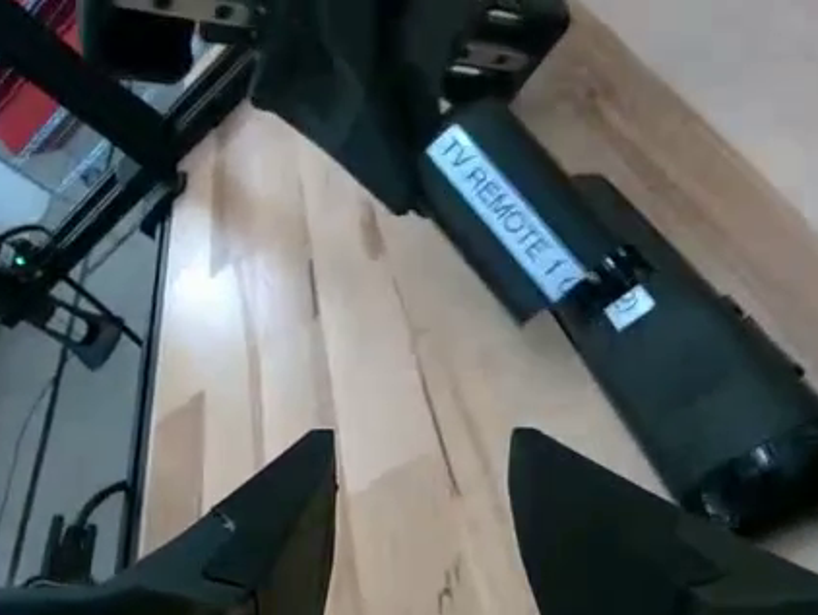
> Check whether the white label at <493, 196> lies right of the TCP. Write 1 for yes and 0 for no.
1
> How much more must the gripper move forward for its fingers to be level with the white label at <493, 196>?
3.2 inches
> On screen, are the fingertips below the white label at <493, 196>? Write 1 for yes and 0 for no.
1
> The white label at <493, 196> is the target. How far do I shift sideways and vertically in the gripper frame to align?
1.0 inches to the right / 1.3 inches up
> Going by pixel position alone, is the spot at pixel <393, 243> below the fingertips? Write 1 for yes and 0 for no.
0
